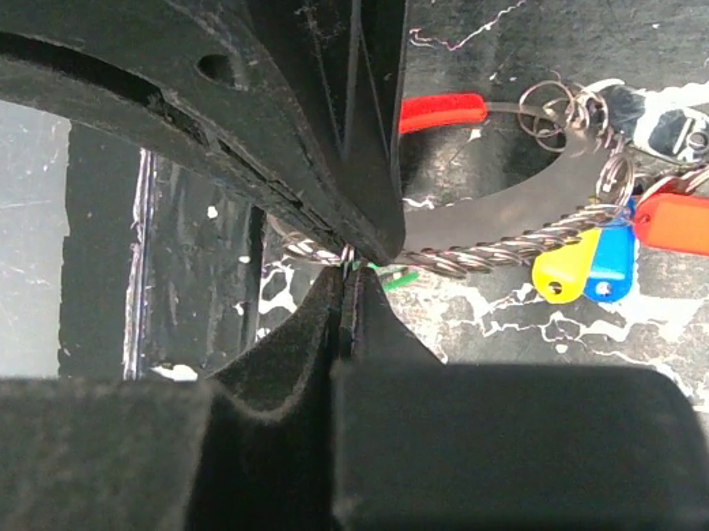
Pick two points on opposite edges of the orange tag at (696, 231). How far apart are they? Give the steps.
Physical size ≈ 2.1 cm
Edge pixels: (693, 254), (702, 197)
Size in pixels = sqrt((702 - 693)^2 + (254 - 197)^2) = 58 px
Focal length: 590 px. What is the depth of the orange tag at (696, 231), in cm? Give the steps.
Depth = focal length * physical size / size in pixels = 590 * 2.1 / 58 = 21.4 cm
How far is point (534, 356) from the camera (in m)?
0.253
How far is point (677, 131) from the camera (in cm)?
23.0
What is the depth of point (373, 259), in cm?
14.4
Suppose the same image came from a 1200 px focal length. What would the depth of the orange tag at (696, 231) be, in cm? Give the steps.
Depth = focal length * physical size / size in pixels = 1200 * 2.1 / 58 = 43.4 cm
